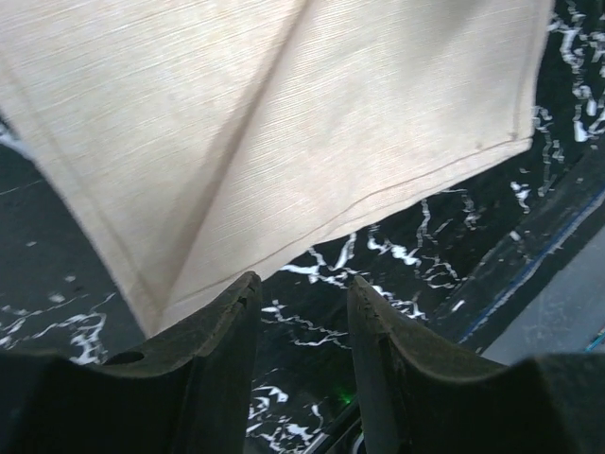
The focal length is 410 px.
**Question:** Point (211, 167) or point (96, 121), farther from camera? Tell me briefly.
**Answer:** point (211, 167)

**Question:** Please tell me the depth of point (533, 137) as seen from the camera. No need to be exact. Tell me briefly.
**Answer:** Somewhere near 29 cm.

**Question:** Give me the depth of point (495, 247). No need to be exact. Tell me briefly.
**Answer:** The camera is 33 cm from point (495, 247).

**Question:** Is it point (242, 287) or point (164, 272) that's farther from the camera? Tell me briefly.
**Answer:** Point (164, 272) is more distant.

**Question:** what is distance of point (172, 311) to the camera
No need to be exact. Tell me briefly.
**Answer:** About 21 cm.

**Question:** how far is point (172, 311) from point (242, 287) in real life
No need to be exact. Tell me briefly.
**Answer:** ~10 cm

